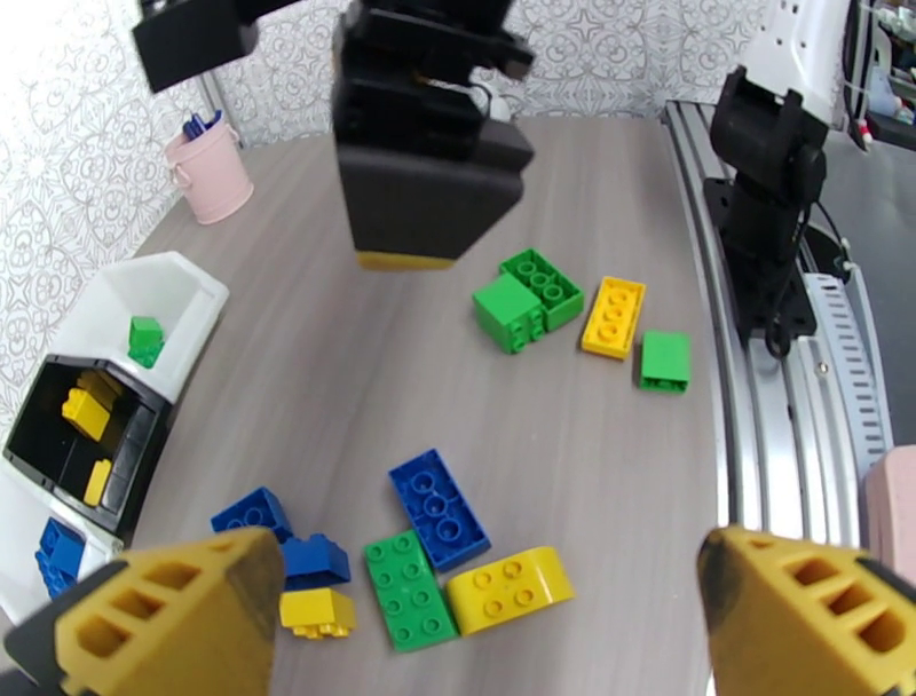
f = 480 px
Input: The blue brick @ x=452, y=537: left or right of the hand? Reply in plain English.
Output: With the gripper as reference, the blue brick @ x=452, y=537 sits to the left.
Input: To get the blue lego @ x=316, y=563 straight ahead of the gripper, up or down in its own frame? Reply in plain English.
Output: To aim directly at the blue lego @ x=316, y=563, the end effector must shift, in its own frame, down.
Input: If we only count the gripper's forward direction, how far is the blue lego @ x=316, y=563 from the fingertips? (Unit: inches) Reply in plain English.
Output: In the gripper's forward direction, the gap from the tips to the blue lego @ x=316, y=563 measures 3.2 inches.
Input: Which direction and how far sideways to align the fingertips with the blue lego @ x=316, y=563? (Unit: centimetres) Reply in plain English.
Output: I need to move sideways to line up with the blue lego @ x=316, y=563, and the move is 8.9 centimetres to the left.
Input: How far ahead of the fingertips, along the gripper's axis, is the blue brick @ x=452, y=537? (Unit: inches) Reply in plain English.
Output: Looking down the gripper's axis, the fingertips are behind the blue brick @ x=452, y=537 by 3.9 inches.
